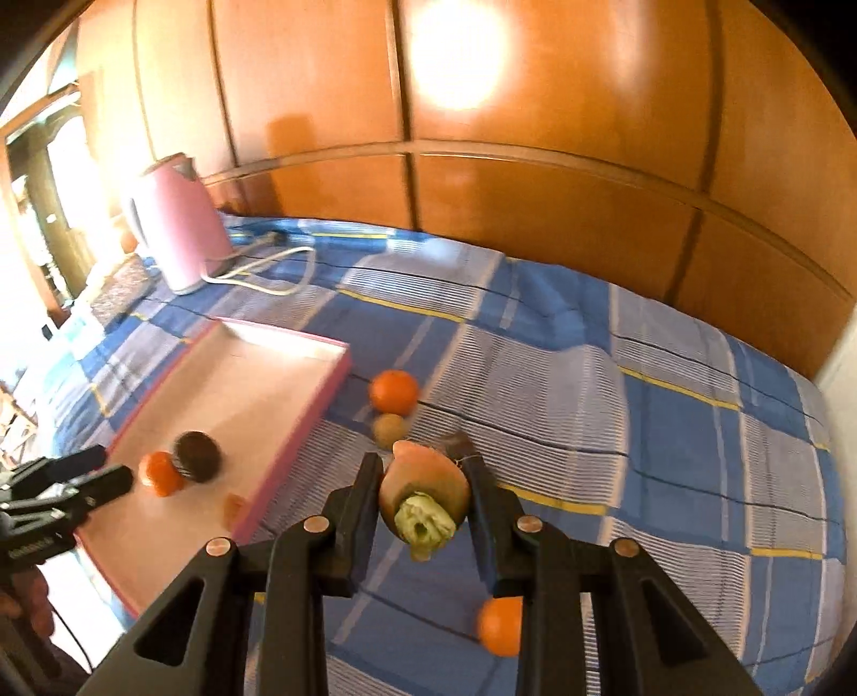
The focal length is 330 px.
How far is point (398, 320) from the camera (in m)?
0.351
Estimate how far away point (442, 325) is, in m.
0.338
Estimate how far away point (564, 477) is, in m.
0.219
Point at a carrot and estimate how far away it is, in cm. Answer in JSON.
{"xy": [423, 496], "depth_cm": 9.2}
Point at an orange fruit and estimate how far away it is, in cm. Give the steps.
Position in the image: (394, 392)
Opposite edges: (369, 387), (418, 396)
Size in pixels = √((418 - 369)² + (396 - 387)²) = 50 px
Real size ≈ 3.9 cm
Depth = focal length · real size / size in pixels = 330 · 3.9 / 50 = 25.7 cm
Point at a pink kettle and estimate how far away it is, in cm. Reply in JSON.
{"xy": [171, 213], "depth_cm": 36.1}
